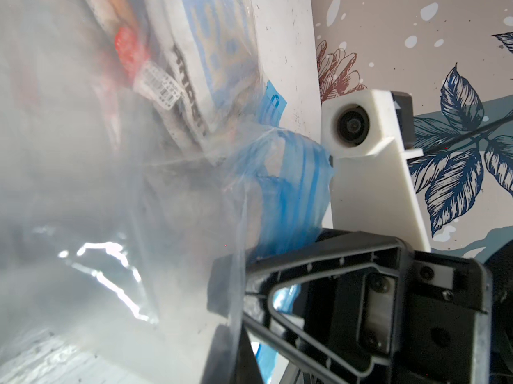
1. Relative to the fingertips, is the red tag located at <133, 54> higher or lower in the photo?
higher
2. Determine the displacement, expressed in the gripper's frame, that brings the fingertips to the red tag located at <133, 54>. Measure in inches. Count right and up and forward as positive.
-1.6, 3.1, 2.7
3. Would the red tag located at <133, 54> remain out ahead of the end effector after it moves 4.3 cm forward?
yep
